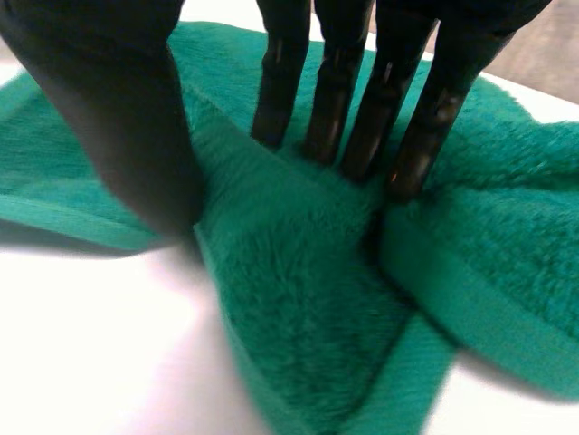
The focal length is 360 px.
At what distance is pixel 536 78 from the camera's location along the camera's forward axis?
1.905 feet

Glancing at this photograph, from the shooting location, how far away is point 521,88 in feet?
1.910

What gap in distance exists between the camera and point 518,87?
584 millimetres

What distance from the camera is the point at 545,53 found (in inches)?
22.20

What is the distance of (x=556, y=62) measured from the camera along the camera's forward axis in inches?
21.95

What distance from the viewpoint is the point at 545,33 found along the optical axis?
0.557 m

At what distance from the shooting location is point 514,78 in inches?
23.72

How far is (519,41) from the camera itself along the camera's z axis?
1.909 ft
